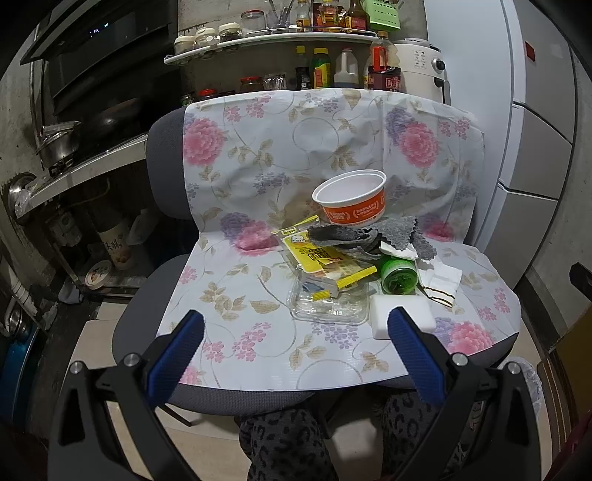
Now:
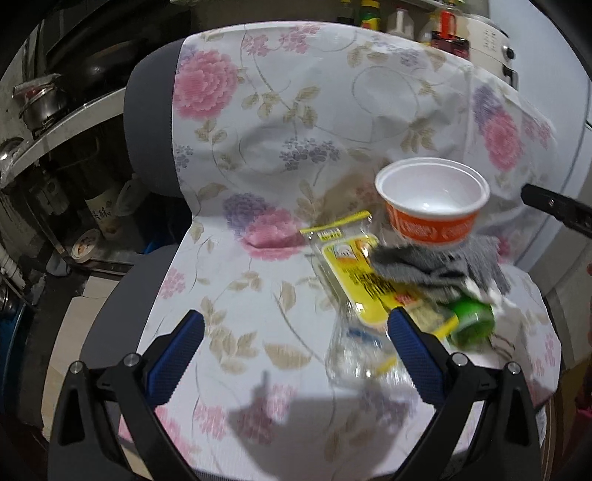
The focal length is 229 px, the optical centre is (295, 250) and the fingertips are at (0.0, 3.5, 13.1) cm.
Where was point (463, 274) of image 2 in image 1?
[375, 239]
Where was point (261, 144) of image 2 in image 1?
[241, 179]
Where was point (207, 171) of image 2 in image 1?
[208, 200]
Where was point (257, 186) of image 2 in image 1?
[241, 207]
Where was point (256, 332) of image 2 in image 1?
[245, 295]
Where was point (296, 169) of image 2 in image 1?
[265, 193]
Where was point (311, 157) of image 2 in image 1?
[272, 184]
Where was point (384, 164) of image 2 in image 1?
[321, 181]
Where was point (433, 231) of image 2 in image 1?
[346, 214]
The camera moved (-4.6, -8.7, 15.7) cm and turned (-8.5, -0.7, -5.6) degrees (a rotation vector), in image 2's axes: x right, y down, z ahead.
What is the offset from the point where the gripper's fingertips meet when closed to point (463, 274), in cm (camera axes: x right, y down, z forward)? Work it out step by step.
Same point in image 1: (375, 239)
Lens distortion: too large to triangulate
Depth by eye ≈ 20.6 cm
Right of the camera ≈ 18.9 cm
Down from the camera ≈ 2.8 cm
Offset = (right, down, depth) − fingertips = (18.9, 2.8, 20.6) − (0.0, 3.5, 13.1) = (18.9, -0.7, 7.5) cm
Between the fingers? no
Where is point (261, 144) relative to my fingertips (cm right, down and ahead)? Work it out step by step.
Same point in image 1: (241, 179)
Lens distortion: too large to triangulate
Depth by eye ≈ 27.6 cm
Right of the camera ≈ -4.4 cm
Down from the camera ≈ -13.9 cm
Offset = (right, down, depth) − fingertips = (-4.4, -13.9, 27.6) − (0.0, 3.5, 13.1) = (-4.4, -17.4, 14.5) cm
Between the fingers? no
